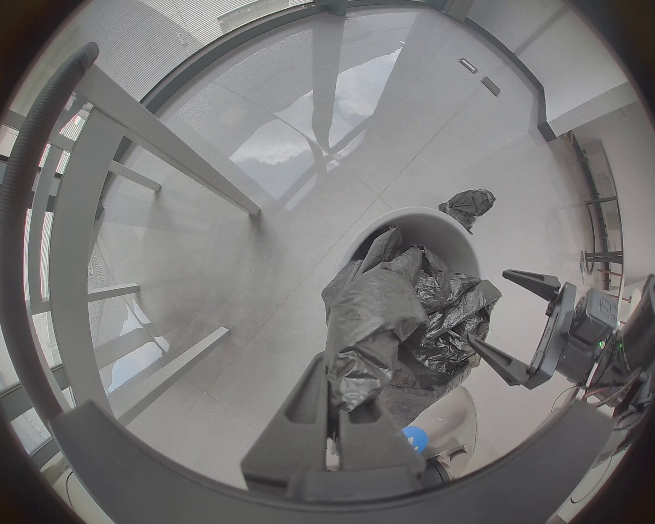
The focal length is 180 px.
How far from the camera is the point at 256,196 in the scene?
420 mm

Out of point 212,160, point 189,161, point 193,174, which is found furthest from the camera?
point 212,160

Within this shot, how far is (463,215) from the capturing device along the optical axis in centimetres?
34.4

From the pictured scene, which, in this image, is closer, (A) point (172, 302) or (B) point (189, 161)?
(B) point (189, 161)

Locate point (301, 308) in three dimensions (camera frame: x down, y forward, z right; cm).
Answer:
(11.3, 43.3, -6.4)

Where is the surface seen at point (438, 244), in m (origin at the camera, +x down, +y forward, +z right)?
(-0.029, 0.236, 0.166)

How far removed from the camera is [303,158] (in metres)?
0.42

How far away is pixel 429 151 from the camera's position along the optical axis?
0.44 metres

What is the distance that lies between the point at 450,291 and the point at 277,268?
36.4 centimetres

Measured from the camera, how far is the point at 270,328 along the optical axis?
42.9cm

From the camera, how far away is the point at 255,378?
43.1 cm

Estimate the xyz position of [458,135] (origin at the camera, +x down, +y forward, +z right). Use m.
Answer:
(-0.455, 0.446, 0.467)

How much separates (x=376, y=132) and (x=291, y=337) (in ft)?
2.03

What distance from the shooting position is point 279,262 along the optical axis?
1.402 feet

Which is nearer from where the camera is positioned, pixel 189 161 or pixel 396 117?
pixel 189 161

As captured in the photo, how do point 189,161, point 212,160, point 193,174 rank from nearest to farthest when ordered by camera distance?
point 189,161, point 193,174, point 212,160

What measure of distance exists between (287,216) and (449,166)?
52.1 centimetres

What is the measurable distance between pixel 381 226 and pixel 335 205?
269mm

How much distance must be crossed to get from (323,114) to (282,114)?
0.12m

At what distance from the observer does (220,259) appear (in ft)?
1.37

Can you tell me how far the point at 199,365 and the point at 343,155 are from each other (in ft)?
2.45

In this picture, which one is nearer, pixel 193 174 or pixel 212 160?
pixel 193 174

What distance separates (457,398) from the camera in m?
0.22
